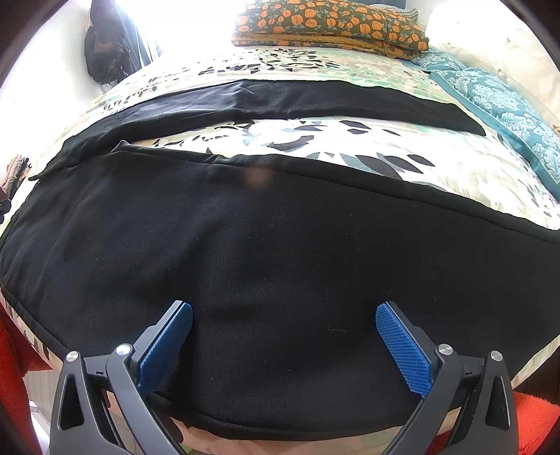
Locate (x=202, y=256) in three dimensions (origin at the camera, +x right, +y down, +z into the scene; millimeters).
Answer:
(-45, 16, 118)

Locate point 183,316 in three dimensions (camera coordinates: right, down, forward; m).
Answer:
(-0.047, 0.042, 0.091)

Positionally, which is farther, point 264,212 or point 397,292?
point 264,212

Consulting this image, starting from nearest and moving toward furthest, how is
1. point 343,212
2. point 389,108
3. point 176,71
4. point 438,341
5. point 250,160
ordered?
point 438,341, point 343,212, point 250,160, point 389,108, point 176,71

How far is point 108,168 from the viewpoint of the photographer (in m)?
0.171

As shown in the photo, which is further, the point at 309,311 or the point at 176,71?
the point at 176,71

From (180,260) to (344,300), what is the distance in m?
0.095

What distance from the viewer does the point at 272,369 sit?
0.272ft

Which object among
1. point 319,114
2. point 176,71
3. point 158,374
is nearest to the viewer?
point 158,374

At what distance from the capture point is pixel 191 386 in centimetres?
7.7

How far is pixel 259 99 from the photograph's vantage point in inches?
10.65

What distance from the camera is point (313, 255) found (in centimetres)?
11.8

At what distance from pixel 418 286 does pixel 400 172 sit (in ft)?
0.352

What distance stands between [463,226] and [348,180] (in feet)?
0.347

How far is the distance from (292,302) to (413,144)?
22.4 centimetres

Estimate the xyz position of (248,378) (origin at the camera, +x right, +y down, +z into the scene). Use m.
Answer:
(-0.015, 0.068, 0.080)

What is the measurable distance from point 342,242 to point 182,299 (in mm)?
96

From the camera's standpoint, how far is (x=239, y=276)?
0.364ft

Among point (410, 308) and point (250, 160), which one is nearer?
point (410, 308)

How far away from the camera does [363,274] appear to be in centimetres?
11.1

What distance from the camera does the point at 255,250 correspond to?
0.393 ft

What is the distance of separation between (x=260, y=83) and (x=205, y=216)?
31.8 cm

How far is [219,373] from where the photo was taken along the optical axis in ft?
0.268
